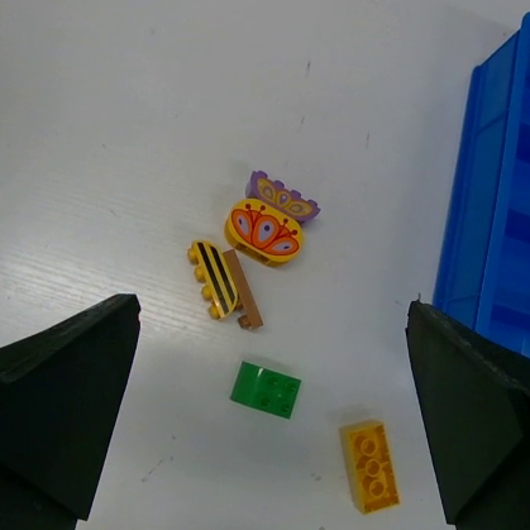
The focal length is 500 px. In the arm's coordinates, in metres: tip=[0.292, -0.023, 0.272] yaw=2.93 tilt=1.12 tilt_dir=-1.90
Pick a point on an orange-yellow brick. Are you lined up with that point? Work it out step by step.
Orange-yellow brick: pixel (368, 463)
Going straight down, the gripper lands at: (203, 345)
Gap right in the image ≈ 0.132 m
Gap up in the image ≈ -0.090 m
Image right, in the arm's axes = (cos(yaw), sin(yaw)) = (cos(2.93), sin(2.93)) = (-0.978, 0.210)
Image up, in the arm's axes = (-sin(yaw), cos(yaw)) = (-0.210, -0.978)
Move = gap right × image right + gap up × image up = 0.132 × (-0.978, 0.210) + (-0.090) × (-0.210, -0.978) = (-0.110, 0.116) m
New position = tip + move = (0.292, -0.023) + (-0.110, 0.116) = (0.182, 0.093) m
Distance to move = √((-0.110)² + 0.116²) = 0.160 m
Lined up (within 0.02 m)? 0.160 ≥ 0.02, so no
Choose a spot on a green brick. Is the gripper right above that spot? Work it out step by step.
Green brick: pixel (266, 390)
Going straight down, the gripper lands at: (203, 345)
Gap right in the image ≈ 0.048 m
Gap up in the image ≈ -0.034 m
Image right, in the arm's axes = (cos(yaw), sin(yaw)) = (cos(2.93), sin(2.93)) = (-0.978, 0.210)
Image up, in the arm's axes = (-sin(yaw), cos(yaw)) = (-0.210, -0.978)
Move = gap right × image right + gap up × image up = 0.048 × (-0.978, 0.210) + (-0.034) × (-0.210, -0.978) = (-0.040, 0.043) m
New position = tip + move = (0.292, -0.023) + (-0.040, 0.043) = (0.252, 0.020) m
Distance to move = √((-0.040)² + 0.043²) = 0.059 m
Lined up (within 0.02 m)? 0.059 ≥ 0.02, so no
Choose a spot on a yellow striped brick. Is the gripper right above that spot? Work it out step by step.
Yellow striped brick: pixel (211, 278)
Going straight down, the gripper lands at: (203, 345)
Gap right in the image ≈ 0.002 m
Gap up in the image ≈ 0.048 m
Image right, in the arm's axes = (cos(yaw), sin(yaw)) = (cos(2.93), sin(2.93)) = (-0.978, 0.210)
Image up, in the arm's axes = (-sin(yaw), cos(yaw)) = (-0.210, -0.978)
Move = gap right × image right + gap up × image up = 0.002 × (-0.978, 0.210) + 0.048 × (-0.210, -0.978) = (-0.012, -0.047) m
New position = tip + move = (0.292, -0.023) + (-0.012, -0.047) = (0.280, -0.070) m
Distance to move = √((-0.012)² + (-0.047)²) = 0.049 m
Lined up (within 0.02 m)? 0.049 ≥ 0.02, so no
